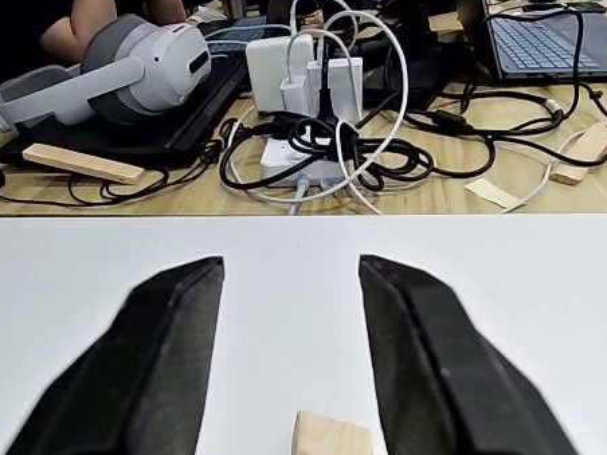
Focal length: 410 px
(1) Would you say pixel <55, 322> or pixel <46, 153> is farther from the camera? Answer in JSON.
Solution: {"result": "pixel <46, 153>"}
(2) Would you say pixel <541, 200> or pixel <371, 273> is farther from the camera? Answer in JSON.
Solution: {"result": "pixel <541, 200>"}
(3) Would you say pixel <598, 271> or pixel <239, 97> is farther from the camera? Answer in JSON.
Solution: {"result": "pixel <239, 97>"}
